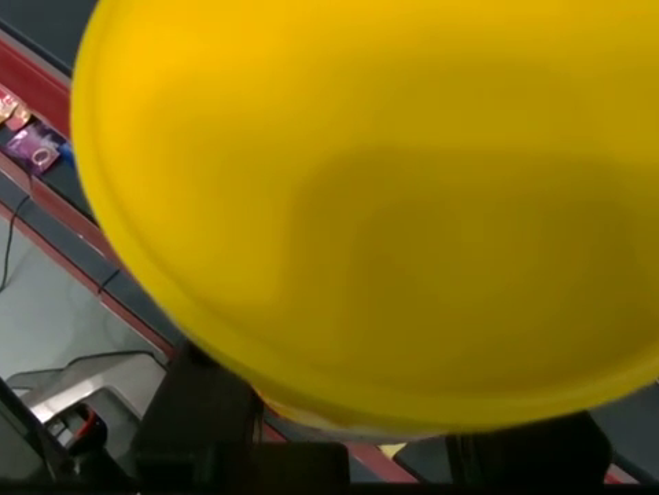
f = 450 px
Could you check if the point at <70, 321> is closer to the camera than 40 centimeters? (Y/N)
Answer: N.
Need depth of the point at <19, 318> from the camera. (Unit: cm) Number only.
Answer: 108.7
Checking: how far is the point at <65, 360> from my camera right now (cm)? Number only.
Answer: 106.9
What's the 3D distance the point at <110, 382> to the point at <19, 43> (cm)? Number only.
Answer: 73.2
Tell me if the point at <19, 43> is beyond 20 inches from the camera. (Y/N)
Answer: N.
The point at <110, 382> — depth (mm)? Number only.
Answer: 868
